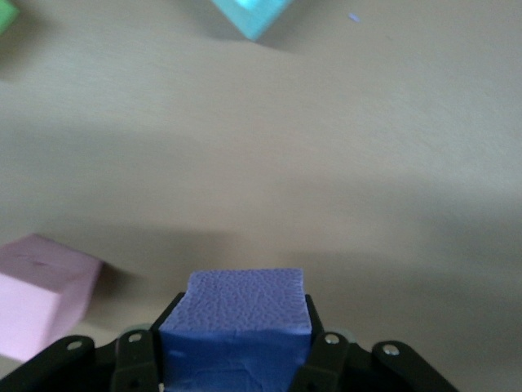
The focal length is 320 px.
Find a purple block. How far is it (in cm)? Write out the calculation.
Pixel: (236, 334)
Opposite edges: (160, 330), (311, 330)
Size in the image = 311 − 160 = 151 px
True size ≈ 5.8 cm
Distance from the camera = focal length × true size / size in the image = 320 × 5.8 / 151 = 12.3 cm
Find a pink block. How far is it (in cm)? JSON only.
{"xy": [47, 279], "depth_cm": 21.9}
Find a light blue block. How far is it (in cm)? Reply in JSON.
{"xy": [253, 16], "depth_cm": 19.2}
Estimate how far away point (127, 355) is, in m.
0.10
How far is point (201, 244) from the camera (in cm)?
26.4
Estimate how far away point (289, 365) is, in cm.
11.8
